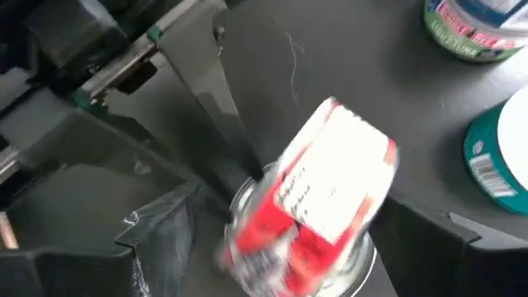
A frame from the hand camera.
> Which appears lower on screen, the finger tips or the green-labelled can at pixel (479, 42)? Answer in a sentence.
In the photo, the finger tips appear lower than the green-labelled can at pixel (479, 42).
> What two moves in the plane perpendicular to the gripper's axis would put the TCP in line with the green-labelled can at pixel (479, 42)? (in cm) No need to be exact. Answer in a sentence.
To center the green-labelled can at pixel (479, 42) on the tool axis, the gripper moves 15 cm right and 6 cm up.
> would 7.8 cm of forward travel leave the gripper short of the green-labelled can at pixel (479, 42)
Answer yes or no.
yes
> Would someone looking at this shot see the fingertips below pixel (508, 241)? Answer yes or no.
No.
